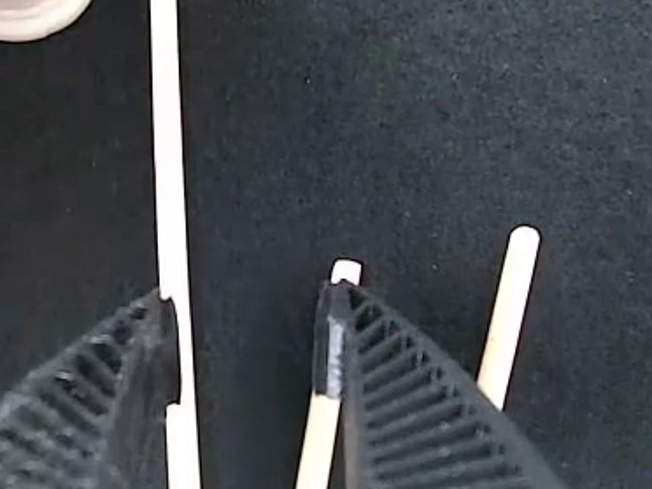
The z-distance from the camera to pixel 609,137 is 18.7 cm.
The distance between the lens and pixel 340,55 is 17.9 cm.
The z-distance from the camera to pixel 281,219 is 16.7 cm.
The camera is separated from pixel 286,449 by 15.6 cm.
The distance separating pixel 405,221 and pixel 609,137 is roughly 5.2 cm.
